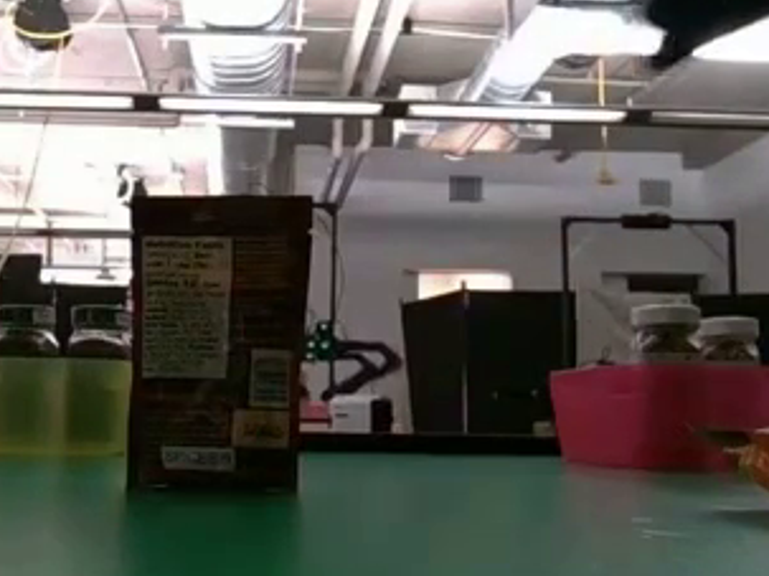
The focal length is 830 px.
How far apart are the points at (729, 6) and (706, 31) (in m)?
0.015
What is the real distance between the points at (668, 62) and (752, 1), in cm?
4.3
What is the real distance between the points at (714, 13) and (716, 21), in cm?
0.4
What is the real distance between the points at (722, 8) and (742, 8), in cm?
0.8
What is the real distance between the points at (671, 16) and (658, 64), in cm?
5.6
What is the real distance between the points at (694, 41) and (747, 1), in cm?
2.8
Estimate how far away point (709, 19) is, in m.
0.376
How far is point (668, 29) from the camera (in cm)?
38.1
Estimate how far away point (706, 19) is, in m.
0.377
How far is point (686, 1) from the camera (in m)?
0.326
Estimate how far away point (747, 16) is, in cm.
37.2
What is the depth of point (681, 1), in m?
0.327
